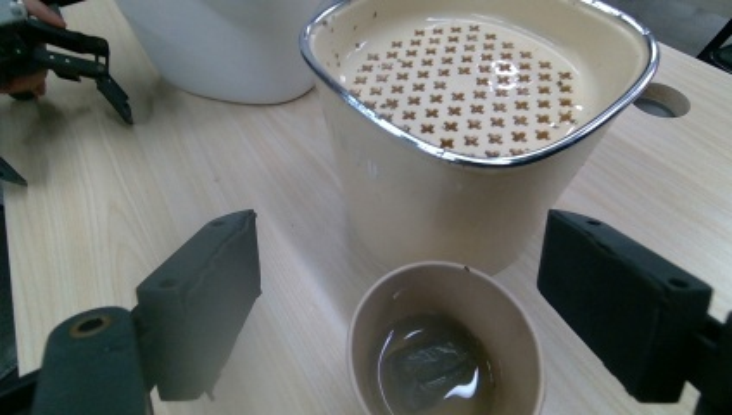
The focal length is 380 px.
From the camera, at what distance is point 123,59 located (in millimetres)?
410

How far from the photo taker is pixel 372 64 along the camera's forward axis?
0.691 ft

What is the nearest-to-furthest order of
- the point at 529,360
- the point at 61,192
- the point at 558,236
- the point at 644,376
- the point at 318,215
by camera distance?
the point at 644,376, the point at 558,236, the point at 529,360, the point at 318,215, the point at 61,192

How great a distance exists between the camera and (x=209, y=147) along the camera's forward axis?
0.322 m

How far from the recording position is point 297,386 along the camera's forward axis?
209 millimetres

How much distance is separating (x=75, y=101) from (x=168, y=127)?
0.116 meters

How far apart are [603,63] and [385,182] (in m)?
0.127

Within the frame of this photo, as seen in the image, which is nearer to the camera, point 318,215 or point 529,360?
point 529,360

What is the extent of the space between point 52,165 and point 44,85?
8.2 centimetres

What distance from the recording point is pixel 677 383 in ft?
0.220

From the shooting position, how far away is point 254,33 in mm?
290

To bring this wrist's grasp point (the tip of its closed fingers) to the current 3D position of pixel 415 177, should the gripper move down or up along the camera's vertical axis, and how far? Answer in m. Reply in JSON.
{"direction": "up", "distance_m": 0.019}

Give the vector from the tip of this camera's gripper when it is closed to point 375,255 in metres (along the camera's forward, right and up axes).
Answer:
(0.140, -0.002, -0.026)

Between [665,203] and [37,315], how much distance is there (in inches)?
17.20

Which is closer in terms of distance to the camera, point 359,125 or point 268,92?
point 359,125

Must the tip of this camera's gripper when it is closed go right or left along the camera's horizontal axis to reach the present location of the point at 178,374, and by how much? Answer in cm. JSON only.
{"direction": "left", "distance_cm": 4.2}

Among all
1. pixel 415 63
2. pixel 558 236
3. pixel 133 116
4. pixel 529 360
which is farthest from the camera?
pixel 133 116

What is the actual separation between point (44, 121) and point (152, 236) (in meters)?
0.200

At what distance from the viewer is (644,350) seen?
6.8 centimetres

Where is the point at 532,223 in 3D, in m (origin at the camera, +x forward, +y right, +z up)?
(0.196, 0.087, -0.009)

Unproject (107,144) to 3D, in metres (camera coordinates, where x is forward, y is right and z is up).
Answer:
(0.332, -0.229, 0.056)

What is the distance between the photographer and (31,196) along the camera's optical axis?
0.301 metres

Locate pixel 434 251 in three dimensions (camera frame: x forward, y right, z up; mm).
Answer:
(197, 36, -23)

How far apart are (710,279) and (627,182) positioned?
8.2 centimetres

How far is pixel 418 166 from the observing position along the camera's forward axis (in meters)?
0.147

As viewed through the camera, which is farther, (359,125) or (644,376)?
(359,125)

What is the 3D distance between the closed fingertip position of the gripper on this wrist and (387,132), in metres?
0.047
